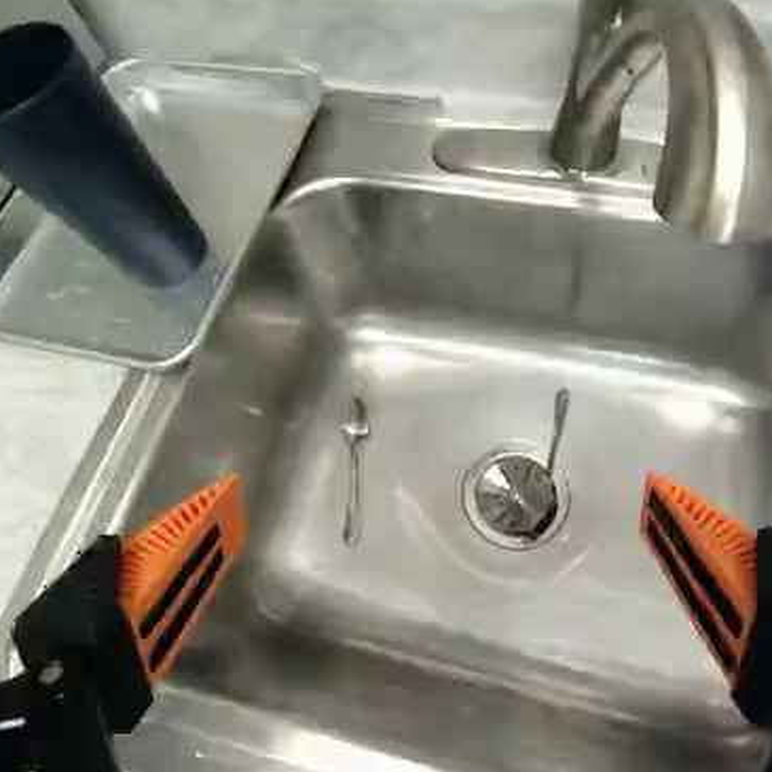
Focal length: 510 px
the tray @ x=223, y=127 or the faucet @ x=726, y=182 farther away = tray
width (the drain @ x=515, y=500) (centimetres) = 10.6
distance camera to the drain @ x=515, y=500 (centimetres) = 55.0
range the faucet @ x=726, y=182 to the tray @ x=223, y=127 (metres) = 0.481
